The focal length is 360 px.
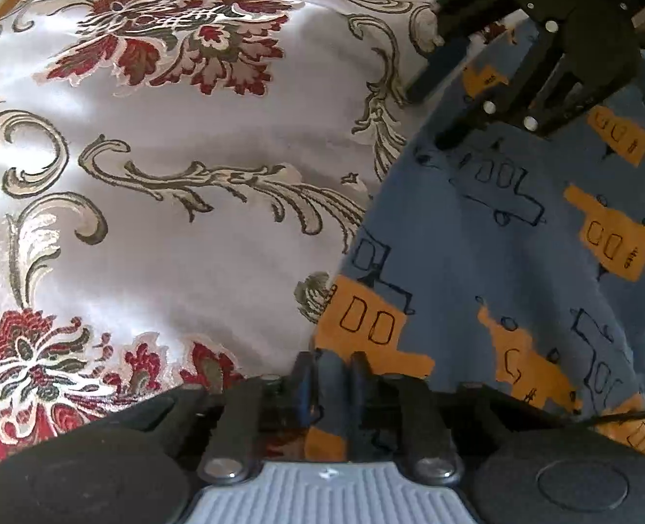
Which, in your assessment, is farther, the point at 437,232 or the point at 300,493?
the point at 437,232

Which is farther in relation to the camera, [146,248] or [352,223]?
[352,223]

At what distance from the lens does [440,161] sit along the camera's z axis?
213 millimetres

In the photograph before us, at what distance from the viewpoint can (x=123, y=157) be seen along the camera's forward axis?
0.157 m

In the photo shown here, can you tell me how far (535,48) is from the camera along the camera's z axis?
14.2cm

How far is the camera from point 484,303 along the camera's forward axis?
17.6 cm

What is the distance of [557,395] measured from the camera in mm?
147

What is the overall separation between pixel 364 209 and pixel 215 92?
10.6cm

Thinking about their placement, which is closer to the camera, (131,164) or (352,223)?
(131,164)

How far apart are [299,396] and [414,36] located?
0.238 metres

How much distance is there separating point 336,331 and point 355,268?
0.113 ft

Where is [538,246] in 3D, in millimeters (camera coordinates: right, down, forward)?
(120, -9, 176)

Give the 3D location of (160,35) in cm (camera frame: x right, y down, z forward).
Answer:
(-9.6, -13.5, 16.8)

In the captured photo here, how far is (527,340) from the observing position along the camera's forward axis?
163mm

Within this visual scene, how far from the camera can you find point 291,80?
0.193 m

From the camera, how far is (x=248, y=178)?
0.178m

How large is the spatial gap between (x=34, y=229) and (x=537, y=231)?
0.268 meters

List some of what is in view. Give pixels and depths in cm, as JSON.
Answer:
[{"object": "pants", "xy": [511, 254], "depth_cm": 18.1}, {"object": "flowered satin bedspread", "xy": [156, 209], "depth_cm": 15.9}]
